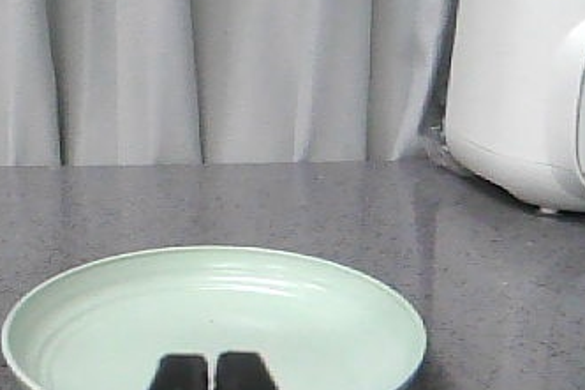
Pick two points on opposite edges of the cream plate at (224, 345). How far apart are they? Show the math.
True size ~ 18.7 cm
Edges: (2, 345), (425, 345)
Size in the image = 425 - 2 = 423 px
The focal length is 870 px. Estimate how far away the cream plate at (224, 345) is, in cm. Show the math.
Distance from the camera = focal length * true size / size in the image = 870 * 18.7 / 423 = 38.5 cm
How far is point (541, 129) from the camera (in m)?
0.61
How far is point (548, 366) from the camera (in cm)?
42.7
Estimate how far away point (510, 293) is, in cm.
51.1
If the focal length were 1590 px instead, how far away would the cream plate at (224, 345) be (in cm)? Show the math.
Distance from the camera = focal length * true size / size in the image = 1590 * 18.7 / 423 = 70.3 cm
